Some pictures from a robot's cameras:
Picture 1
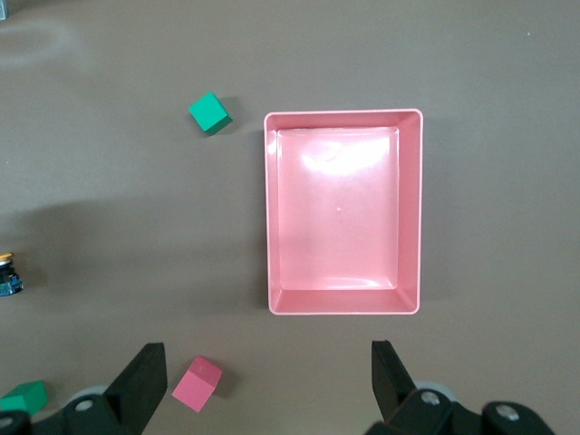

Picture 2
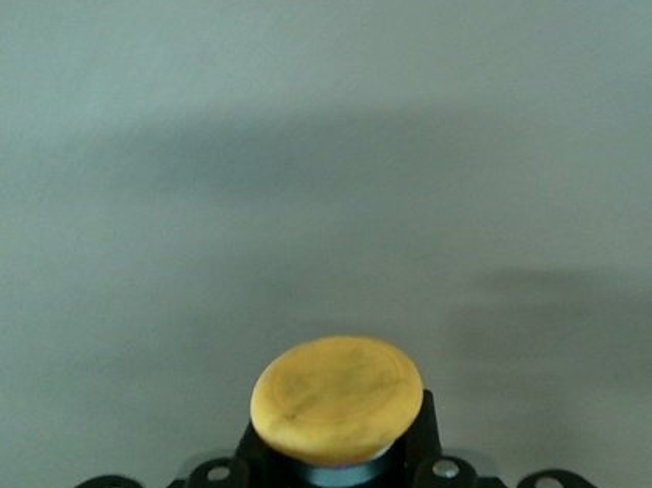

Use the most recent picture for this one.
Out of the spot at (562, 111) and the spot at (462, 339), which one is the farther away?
The spot at (462, 339)
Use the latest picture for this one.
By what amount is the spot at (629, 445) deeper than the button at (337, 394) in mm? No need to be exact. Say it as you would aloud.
Seventy-eight millimetres
